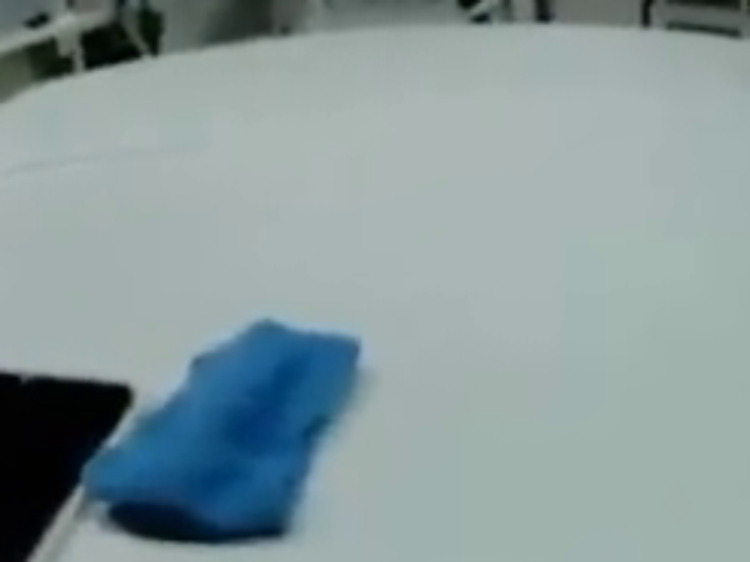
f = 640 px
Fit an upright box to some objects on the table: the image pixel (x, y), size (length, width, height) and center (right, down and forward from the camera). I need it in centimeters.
blue cloth: [229, 457], [10.5, 7.1, 2.8], [-5.4, 5.9, 24.3] cm

